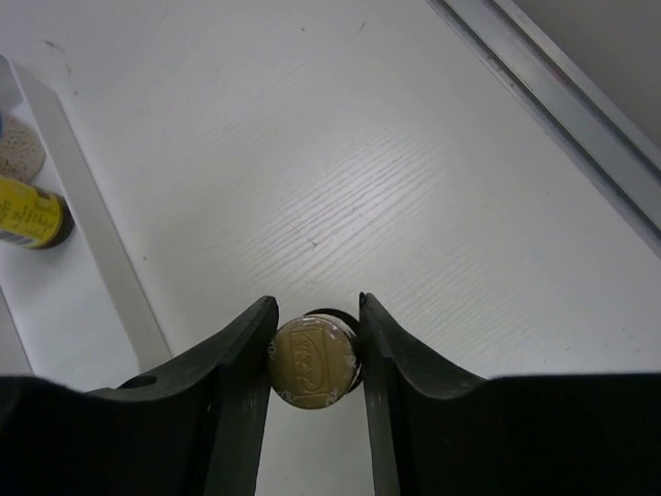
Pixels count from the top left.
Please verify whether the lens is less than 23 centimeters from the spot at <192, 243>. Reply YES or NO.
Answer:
NO
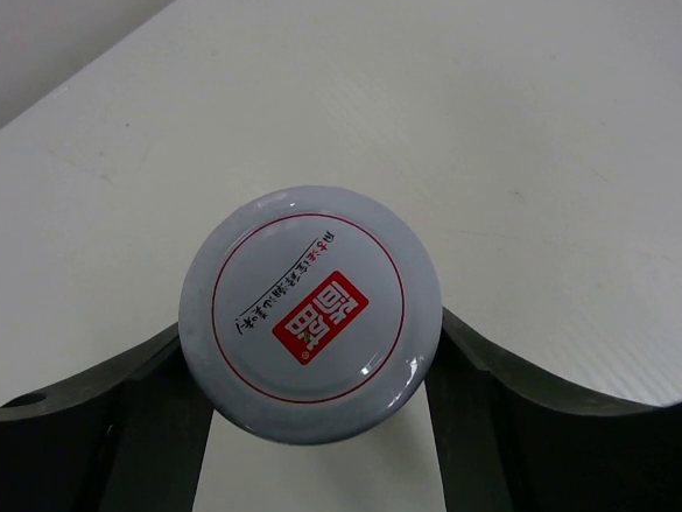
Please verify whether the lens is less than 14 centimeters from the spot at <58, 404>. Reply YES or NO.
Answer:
YES
